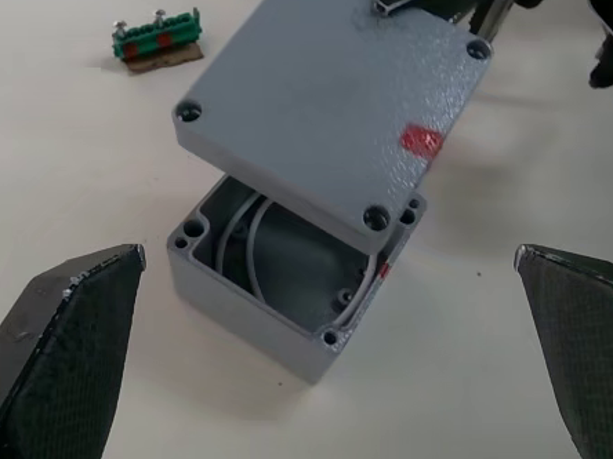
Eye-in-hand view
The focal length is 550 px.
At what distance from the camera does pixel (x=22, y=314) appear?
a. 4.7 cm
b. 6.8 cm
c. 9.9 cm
b
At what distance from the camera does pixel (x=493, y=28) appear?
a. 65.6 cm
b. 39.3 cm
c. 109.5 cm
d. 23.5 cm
d
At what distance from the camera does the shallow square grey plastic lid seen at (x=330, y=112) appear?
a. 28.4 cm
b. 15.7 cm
b
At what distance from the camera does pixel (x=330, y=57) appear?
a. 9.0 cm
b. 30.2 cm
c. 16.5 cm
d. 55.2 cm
c
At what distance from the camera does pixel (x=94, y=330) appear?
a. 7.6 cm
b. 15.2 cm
a
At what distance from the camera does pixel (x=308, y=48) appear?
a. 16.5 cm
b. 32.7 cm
a
